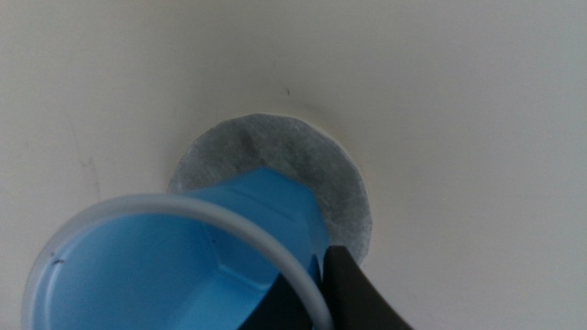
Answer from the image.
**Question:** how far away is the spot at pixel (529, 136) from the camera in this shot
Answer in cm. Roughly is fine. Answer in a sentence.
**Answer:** It's about 15cm away.

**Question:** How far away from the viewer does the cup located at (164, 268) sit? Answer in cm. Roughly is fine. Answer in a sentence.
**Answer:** Its depth is about 16cm.

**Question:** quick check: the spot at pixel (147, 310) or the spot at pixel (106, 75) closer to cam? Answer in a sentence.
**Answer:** Pretty sure it's the spot at pixel (147, 310).

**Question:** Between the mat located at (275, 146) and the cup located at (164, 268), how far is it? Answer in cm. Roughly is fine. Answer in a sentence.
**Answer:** I'd say 6cm.

